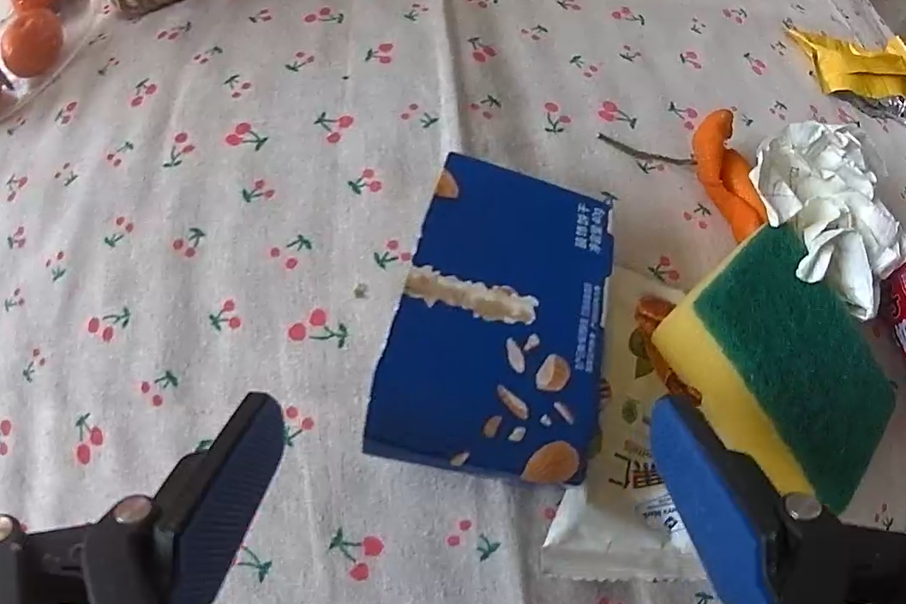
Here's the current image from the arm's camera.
**Question:** Is the blue carton at (489, 370)'s width under 4.4 centimeters?
**Answer:** No

**Question:** What is the distance between the camera and the blue carton at (489, 370)?
**Answer:** 13.3 centimeters

**Question:** How far away from the viewer does the white snack wrapper at (617, 529) sit?
**Answer:** 13.1 centimeters

